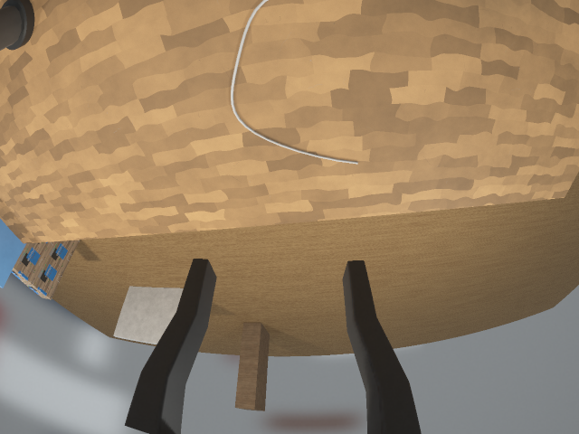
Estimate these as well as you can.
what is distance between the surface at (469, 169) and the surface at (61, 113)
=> 27.8in
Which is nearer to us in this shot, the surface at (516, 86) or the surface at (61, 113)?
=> the surface at (516, 86)
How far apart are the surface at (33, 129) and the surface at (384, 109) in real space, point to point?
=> 24.2in
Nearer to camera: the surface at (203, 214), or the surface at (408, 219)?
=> the surface at (203, 214)
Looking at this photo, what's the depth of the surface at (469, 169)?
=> 15.1in
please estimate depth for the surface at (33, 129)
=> 12.8in
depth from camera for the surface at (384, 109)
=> 12.8in
